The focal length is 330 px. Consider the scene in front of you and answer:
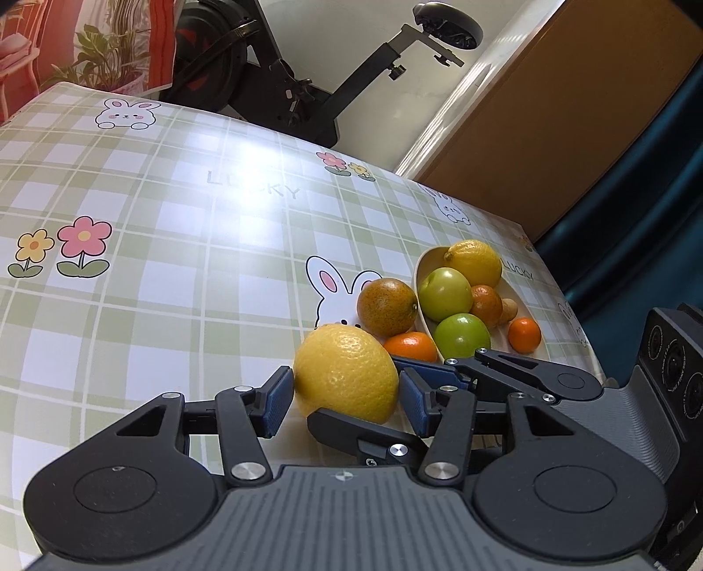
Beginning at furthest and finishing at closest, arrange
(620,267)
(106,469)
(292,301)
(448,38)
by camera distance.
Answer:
(448,38), (620,267), (292,301), (106,469)

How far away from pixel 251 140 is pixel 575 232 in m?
0.67

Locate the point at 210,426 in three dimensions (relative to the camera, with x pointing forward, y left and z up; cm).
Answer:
(9.0, 4.1, -4.0)

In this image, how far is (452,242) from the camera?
39.9 centimetres

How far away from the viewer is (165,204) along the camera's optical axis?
0.701ft

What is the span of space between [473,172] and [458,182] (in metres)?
0.04

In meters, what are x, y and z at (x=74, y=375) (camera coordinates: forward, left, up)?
(0.121, 0.136, -0.040)

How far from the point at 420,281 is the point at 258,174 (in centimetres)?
17.9

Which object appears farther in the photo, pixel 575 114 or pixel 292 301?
pixel 575 114

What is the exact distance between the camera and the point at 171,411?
8.0 cm

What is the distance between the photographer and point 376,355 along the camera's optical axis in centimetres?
14.3

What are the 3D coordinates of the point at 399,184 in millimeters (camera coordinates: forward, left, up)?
(431, -75, 155)

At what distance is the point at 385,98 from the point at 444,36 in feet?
1.36

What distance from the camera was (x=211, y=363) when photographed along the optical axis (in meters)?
0.17

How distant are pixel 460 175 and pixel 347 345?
2.002ft

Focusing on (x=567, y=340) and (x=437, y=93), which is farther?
(x=437, y=93)

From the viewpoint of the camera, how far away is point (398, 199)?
1.297 ft

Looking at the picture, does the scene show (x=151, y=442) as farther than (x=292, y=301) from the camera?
No

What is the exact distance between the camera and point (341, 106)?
0.86 m

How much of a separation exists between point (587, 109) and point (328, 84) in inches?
35.86

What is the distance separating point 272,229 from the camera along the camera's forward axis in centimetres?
25.4

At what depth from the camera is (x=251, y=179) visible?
0.28 metres

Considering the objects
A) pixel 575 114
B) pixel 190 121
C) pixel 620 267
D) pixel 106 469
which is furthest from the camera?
pixel 620 267
